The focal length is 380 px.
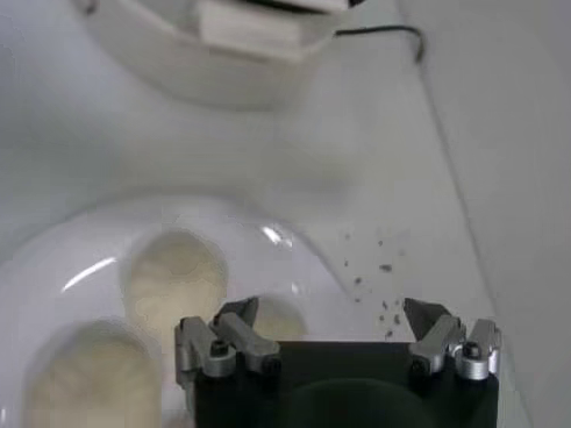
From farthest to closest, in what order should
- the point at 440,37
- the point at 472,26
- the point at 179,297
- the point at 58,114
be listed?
1. the point at 440,37
2. the point at 472,26
3. the point at 58,114
4. the point at 179,297

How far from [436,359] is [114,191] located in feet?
0.992

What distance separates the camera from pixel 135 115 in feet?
1.245

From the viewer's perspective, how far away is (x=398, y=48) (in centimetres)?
56.8

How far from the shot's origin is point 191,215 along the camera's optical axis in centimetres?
34.1

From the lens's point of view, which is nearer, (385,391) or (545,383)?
(385,391)

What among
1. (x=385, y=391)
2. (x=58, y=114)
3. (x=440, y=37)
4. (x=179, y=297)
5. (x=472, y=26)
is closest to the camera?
(x=385, y=391)

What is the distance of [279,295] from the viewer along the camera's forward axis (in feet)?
1.173

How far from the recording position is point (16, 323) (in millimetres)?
279

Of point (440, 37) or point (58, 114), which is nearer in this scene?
point (58, 114)

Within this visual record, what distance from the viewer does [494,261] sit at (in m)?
0.470

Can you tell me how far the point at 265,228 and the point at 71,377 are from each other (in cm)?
18.3

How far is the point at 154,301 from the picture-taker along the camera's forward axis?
1.041 feet

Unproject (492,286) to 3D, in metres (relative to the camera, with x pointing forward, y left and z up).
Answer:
(0.469, -0.267, -0.094)

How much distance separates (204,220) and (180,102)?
0.451 feet

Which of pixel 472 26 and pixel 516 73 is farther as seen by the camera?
pixel 472 26

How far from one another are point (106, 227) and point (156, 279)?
5.7 cm

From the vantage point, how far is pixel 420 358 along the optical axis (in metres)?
0.143

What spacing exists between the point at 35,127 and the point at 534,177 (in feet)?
1.676

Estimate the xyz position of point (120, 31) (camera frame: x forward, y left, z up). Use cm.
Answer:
(34.9, 14.6, 16.2)

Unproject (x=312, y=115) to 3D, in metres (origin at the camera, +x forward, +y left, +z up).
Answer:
(0.459, -0.033, 0.118)

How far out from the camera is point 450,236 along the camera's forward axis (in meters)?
0.472

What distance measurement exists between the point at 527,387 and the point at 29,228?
54.4 centimetres
